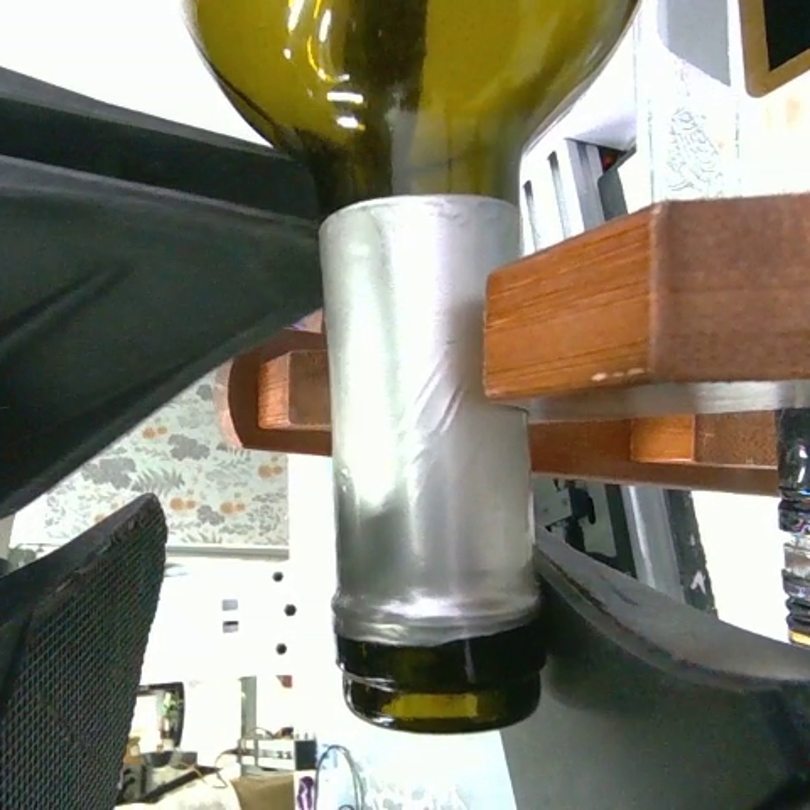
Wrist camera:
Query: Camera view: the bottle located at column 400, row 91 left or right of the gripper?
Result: right
